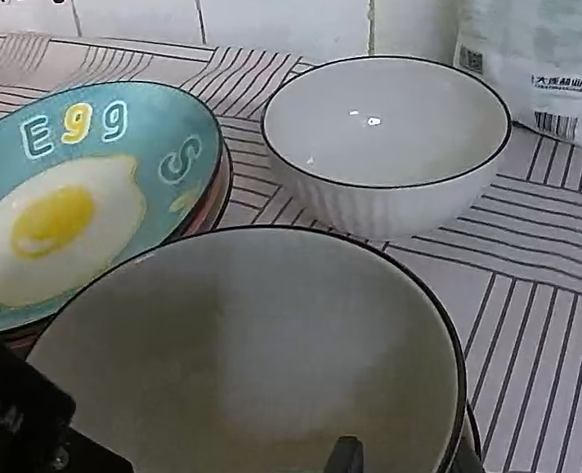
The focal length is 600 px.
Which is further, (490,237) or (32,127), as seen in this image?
(32,127)

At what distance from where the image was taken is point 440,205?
0.26 m

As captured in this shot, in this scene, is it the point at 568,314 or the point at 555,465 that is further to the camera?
the point at 568,314

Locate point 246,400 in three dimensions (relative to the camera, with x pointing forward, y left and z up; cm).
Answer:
(17.4, 1.4, -4.8)

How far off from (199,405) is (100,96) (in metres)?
0.26

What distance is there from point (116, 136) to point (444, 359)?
0.29 m

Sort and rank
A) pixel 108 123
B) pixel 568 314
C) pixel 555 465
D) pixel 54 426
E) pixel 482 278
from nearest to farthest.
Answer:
1. pixel 54 426
2. pixel 555 465
3. pixel 568 314
4. pixel 482 278
5. pixel 108 123

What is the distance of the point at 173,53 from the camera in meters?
0.50

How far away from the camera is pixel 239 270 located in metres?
0.17

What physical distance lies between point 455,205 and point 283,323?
12.5cm

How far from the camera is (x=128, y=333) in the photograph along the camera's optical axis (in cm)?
17.2

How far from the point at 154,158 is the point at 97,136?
53mm

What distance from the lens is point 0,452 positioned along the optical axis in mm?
88

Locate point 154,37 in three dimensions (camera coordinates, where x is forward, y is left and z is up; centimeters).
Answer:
(52.8, 12.8, 18.3)

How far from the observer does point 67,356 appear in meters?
0.16

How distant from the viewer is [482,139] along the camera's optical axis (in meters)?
0.29

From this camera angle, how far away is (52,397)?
0.10 m

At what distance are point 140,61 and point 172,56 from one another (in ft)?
0.10

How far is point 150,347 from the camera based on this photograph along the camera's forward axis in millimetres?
175

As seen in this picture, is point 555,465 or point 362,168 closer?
point 555,465

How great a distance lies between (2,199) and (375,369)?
0.28 meters

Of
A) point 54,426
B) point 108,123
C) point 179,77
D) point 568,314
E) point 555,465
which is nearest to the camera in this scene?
point 54,426

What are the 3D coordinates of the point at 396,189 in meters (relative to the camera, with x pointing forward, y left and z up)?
(0.245, -0.043, 0.019)
